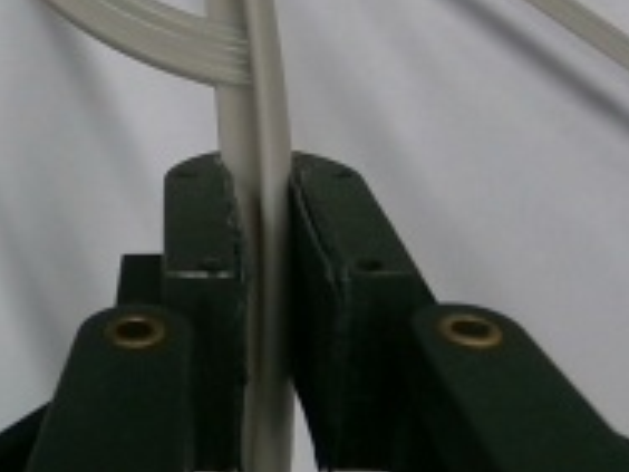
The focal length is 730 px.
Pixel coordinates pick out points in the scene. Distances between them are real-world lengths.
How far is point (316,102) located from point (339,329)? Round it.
16 centimeters
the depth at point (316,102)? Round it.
23 centimeters
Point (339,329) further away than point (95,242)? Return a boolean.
false
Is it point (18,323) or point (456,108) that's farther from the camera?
point (456,108)
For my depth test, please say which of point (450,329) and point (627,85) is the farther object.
point (627,85)
